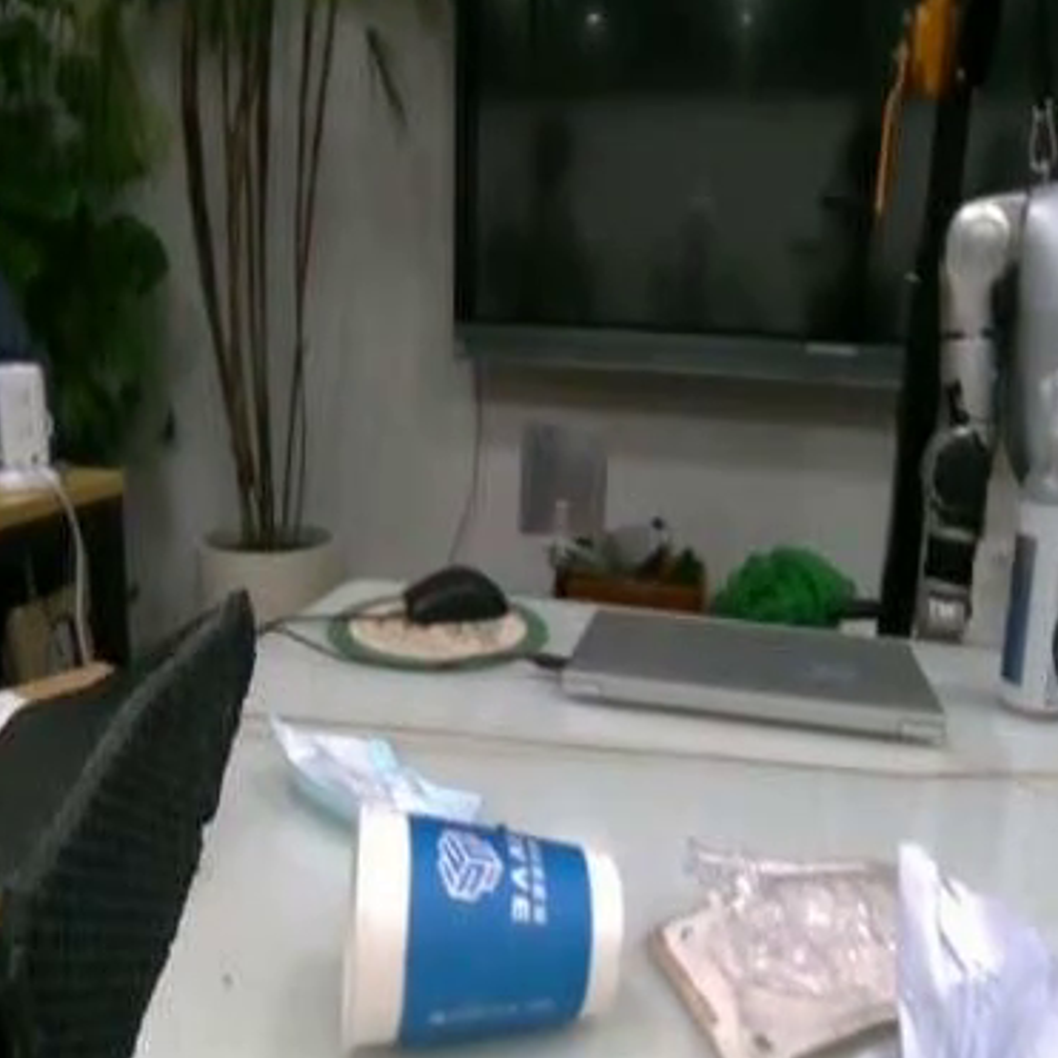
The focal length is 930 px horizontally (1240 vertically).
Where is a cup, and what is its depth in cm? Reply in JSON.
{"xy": [480, 922], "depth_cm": 39.5}
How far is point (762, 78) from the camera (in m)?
2.319
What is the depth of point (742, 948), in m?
0.480
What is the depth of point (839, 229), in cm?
234.0
